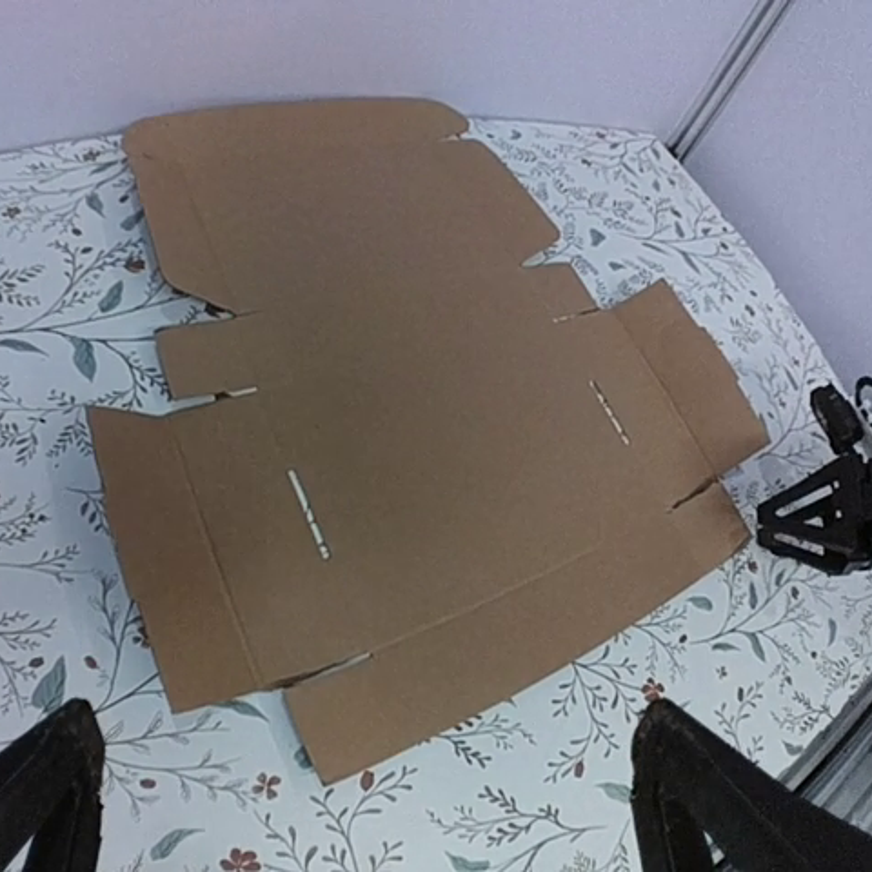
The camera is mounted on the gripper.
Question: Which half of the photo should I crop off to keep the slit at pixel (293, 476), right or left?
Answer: right

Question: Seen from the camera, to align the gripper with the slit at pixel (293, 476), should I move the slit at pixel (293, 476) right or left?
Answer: right

